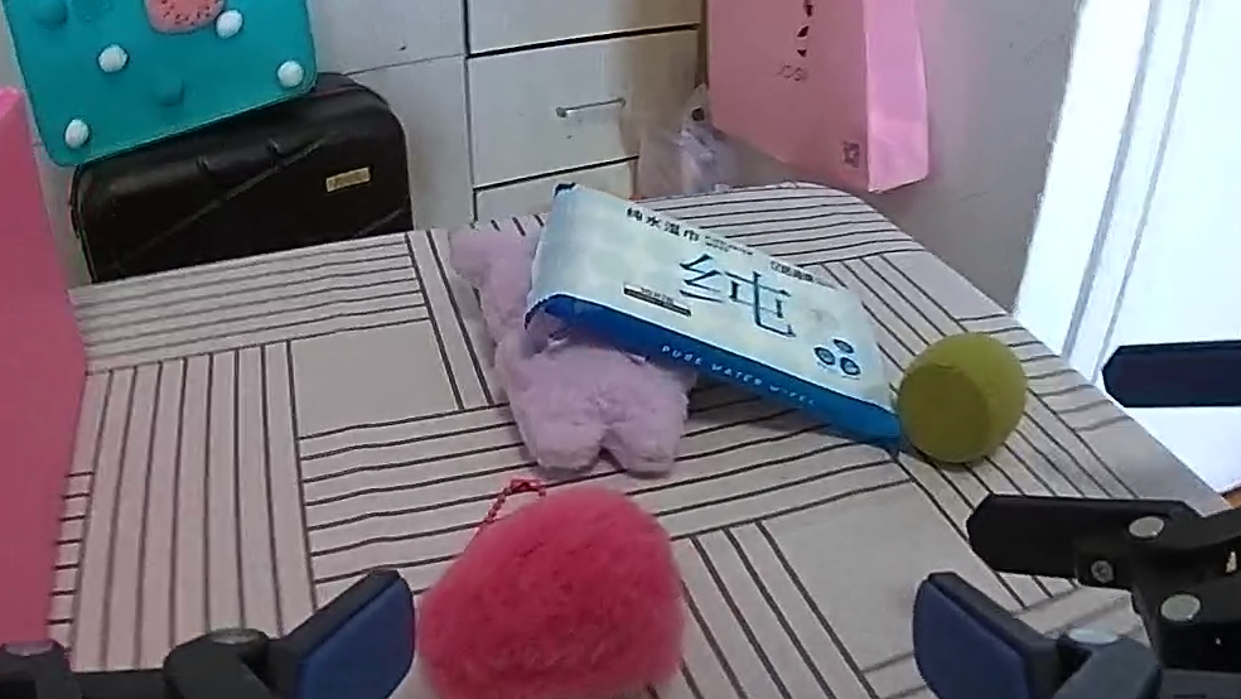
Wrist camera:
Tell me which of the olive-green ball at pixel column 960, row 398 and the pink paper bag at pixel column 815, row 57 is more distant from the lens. pink paper bag
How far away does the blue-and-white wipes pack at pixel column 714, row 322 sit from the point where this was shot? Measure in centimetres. 29
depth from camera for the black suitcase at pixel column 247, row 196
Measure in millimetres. 852
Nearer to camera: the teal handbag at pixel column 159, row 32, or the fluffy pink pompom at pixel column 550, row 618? fluffy pink pompom
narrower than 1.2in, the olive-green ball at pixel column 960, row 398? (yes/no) no
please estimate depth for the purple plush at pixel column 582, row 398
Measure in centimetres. 27
